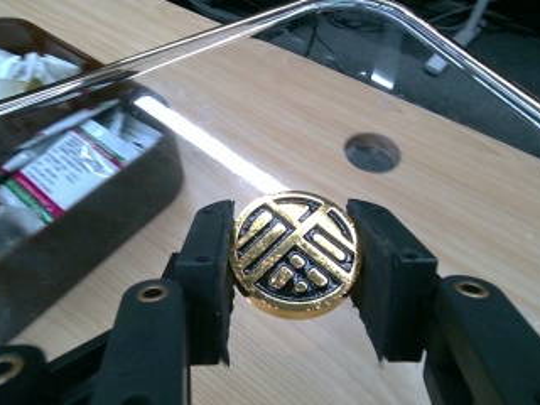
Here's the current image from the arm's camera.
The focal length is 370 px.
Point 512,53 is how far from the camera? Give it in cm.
162.8 cm
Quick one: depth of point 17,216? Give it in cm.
20.8 cm
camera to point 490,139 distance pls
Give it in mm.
343 mm
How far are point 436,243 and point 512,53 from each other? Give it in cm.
178.5 cm
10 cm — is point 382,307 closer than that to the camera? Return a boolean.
True
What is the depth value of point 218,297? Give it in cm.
7.3 cm
